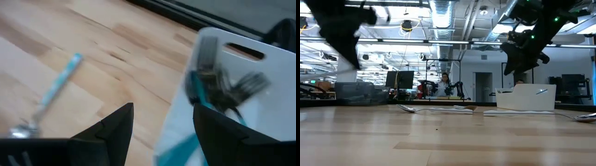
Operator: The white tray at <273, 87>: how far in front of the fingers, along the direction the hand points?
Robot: 9 centimetres.
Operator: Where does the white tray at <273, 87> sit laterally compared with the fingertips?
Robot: Right: 16 centimetres.
